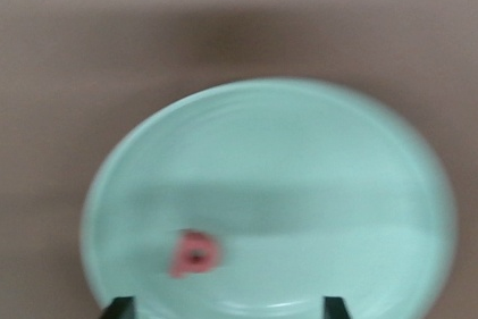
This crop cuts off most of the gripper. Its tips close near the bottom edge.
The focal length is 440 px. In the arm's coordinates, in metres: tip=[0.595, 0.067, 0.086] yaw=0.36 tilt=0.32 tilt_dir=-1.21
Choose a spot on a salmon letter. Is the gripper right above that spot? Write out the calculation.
Salmon letter: at (194, 252)
Where the gripper would land: (237, 193)
Error right in the image ≈ -0.026 m
Error up in the image ≈ -0.036 m
Image right, in the arm's axes = (cos(yaw), sin(yaw)) = (cos(0.36), sin(0.36)) = (0.936, 0.352)
Image up, in the arm's axes = (-sin(yaw), cos(yaw)) = (-0.352, 0.936)
Move = error right * image right + error up * image up = -0.026 * (0.936, 0.352) + (-0.036) * (-0.352, 0.936) = (-0.012, -0.043) m
Goal = tip + move = (0.595, 0.067) + (-0.012, -0.043) = (0.583, 0.024) m
Length of the move = sqrt((-0.012)^2 + (-0.043)^2) = 0.045 m
Lined up (within 0.02 m)? 0.045 >= 0.02, so no
